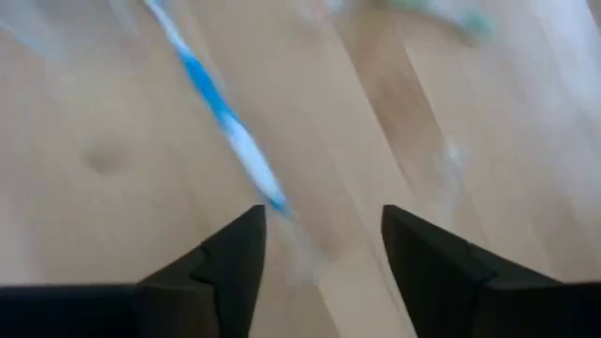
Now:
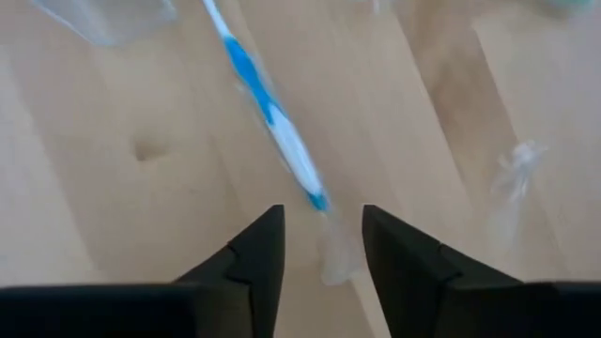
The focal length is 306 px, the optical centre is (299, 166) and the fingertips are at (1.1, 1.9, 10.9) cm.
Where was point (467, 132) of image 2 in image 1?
[405, 138]
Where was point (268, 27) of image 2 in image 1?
[224, 45]
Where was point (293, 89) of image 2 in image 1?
[250, 102]
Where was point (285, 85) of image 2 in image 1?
[242, 98]
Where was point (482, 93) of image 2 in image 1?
[415, 103]
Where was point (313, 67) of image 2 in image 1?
[267, 81]
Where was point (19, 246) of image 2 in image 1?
out of view
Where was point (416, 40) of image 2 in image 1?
[358, 59]
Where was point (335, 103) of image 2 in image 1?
[289, 114]
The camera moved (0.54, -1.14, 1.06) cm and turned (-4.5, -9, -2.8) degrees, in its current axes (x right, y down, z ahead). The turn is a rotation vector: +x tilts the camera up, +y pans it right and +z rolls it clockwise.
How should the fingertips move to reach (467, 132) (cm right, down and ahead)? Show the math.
Match in image 1: (405, 138)
Lens distortion: small
Without the rotation = (405, 138) rotated by (4.5, 9, 2.8) degrees = (466, 117)
Shift in y = 117 − 132 = -15 px
Pixels from centre = 117 − 166 = -49 px
Depth = (focal length × move down − pixels from centre × move ahead) ÷ shift = (306 × (-1.14) − (-49) × 1.06) ÷ (-15) = (-348.84 − (-51.94)) ÷ (-15) = -296.9 ÷ (-15) = 19.8 cm
Right of the camera = (x − centre x) × depth ÷ focal length = (467 − 299) × 19.8 ÷ 306 = 10.9 cm
Down from the camera = (y − centre y) × depth ÷ focal length = (132 − 166) × 19.8 ÷ 306 = -2.2 cm
Offset = (right, down, depth) − fingertips = (10.9, -2.2, 19.8) − (1.1, 1.9, 10.9) = (9.8, -4.1, 8.9) cm
If I closed now, would that point be between the fingertips? no
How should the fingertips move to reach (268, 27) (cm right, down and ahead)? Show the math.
Match in image 1: (224, 45)
Lens distortion: small
Without the rotation = (224, 45) rotated by (4.5, 9, 2.8) degrees = (278, 17)
Shift in x = 278 − 268 = 10 px
Pixels from centre = 278 − 299 = -21 px
Depth = (focal length × move right − pixels from centre × move ahead) ÷ shift = (306 × 0.54 − (-21) × 1.06) ÷ 10 = (165.24 − (-22.26)) ÷ 10 = 187.5 ÷ 10 = 18.8 cm
Right of the camera = (x − centre x) × depth ÷ focal length = (268 − 299) × 18.8 ÷ 306 = -1.9 cm
Down from the camera = (y − centre y) × depth ÷ focal length = (27 − 166) × 18.8 ÷ 306 = -8.5 cm
Offset = (right, down, depth) − fingertips = (-1.9, -8.5, 18.8) − (1.1, 1.9, 10.9) = (-3.0, -10.4, 7.9) cm
If I closed now, would that point be between the fingertips? no
